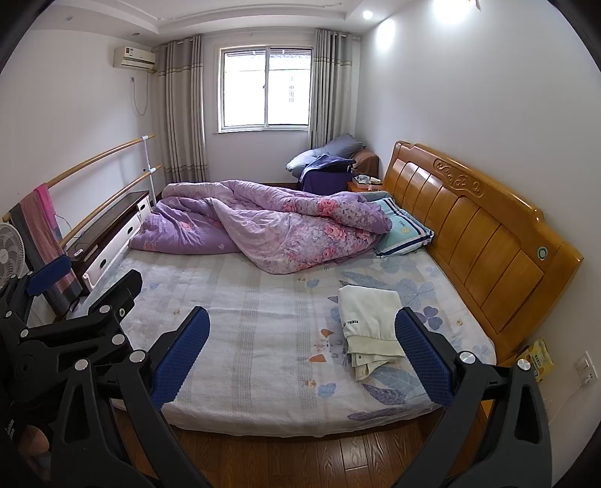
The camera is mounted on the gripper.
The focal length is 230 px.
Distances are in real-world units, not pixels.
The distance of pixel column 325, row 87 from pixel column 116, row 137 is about 299 centimeters.
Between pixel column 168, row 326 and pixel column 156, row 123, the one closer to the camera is pixel column 168, row 326.
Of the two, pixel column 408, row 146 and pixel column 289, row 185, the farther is pixel column 289, row 185.
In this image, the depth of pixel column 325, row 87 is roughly 282 centimeters.
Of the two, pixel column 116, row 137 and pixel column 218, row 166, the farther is pixel column 218, row 166.
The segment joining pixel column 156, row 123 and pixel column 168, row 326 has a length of 348 centimeters.
